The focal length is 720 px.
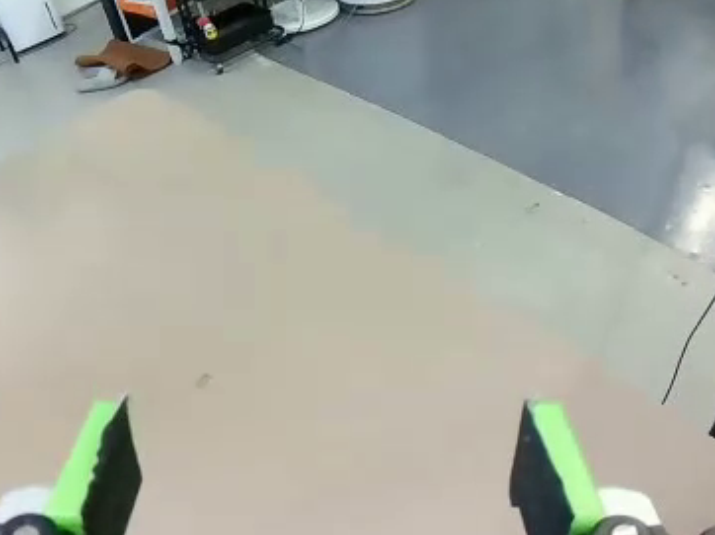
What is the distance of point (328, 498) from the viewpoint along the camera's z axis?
51.2cm

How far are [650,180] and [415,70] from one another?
1.105m

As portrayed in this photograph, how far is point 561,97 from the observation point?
2.469m

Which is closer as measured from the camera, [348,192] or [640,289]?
[640,289]

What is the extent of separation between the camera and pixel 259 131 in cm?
257.3

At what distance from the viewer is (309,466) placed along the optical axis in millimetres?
534

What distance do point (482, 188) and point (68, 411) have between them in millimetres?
1724

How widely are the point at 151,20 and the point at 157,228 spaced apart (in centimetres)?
292.1

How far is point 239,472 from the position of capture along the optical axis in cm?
53.8

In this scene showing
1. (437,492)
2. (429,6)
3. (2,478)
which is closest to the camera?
(437,492)

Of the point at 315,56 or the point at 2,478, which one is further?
the point at 315,56

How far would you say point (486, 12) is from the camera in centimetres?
305.2

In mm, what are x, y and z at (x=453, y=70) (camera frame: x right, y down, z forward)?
(390, -777, 2710)

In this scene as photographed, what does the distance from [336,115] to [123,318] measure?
6.536ft

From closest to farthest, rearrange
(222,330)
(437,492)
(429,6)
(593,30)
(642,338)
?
(437,492)
(222,330)
(642,338)
(593,30)
(429,6)

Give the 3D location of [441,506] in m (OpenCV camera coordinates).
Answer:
(0.063, 0.174, 0.494)

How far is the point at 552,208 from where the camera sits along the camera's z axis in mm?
2038

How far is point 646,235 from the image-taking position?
1.896 meters

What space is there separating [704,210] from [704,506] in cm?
171.5

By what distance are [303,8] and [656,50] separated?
1642 mm

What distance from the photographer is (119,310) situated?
27.23 inches

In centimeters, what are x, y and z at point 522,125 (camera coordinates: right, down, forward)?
(57.7, -48.4, 236.8)
